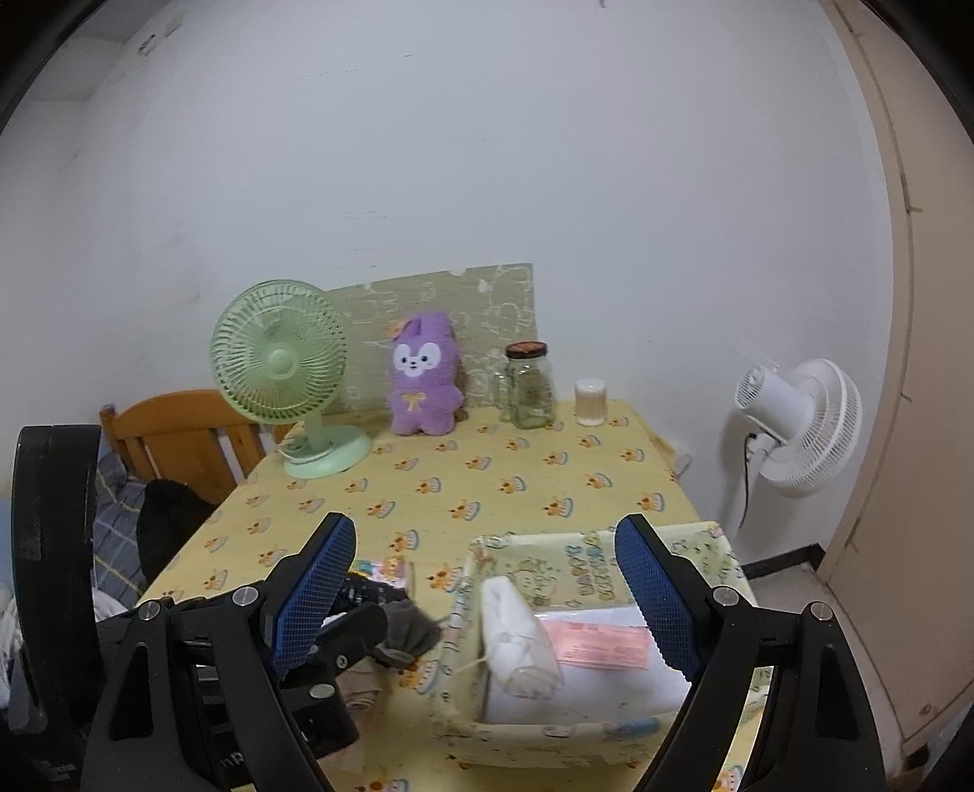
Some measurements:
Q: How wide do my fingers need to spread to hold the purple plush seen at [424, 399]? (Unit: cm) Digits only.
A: 11.8
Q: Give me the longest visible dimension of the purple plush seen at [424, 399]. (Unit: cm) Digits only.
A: 22.4
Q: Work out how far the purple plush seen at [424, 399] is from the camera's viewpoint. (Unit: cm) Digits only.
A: 65.0
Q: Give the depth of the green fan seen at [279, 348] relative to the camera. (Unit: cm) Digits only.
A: 45.2
